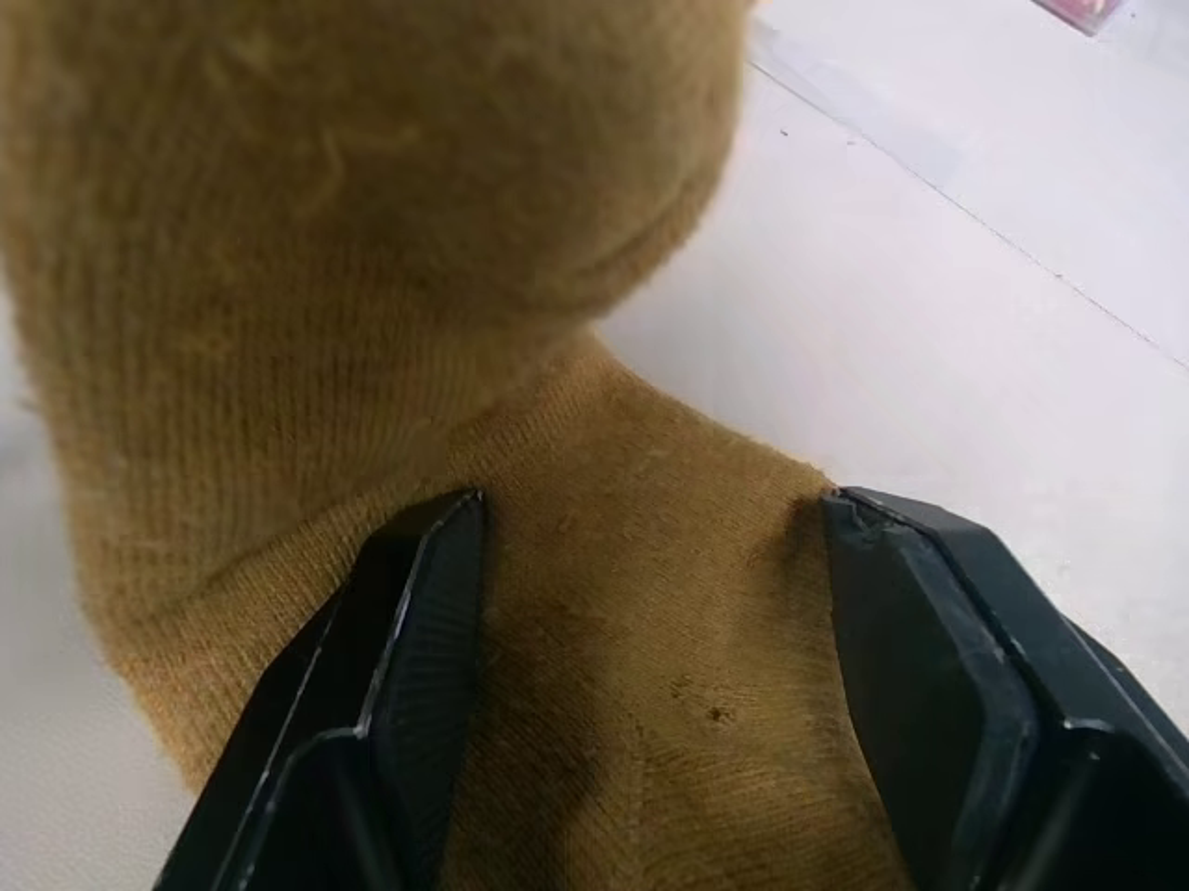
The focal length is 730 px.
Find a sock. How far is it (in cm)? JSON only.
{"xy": [402, 351], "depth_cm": 7.5}
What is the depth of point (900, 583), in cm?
7.4
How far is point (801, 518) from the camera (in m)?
0.104
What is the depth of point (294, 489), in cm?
7.9
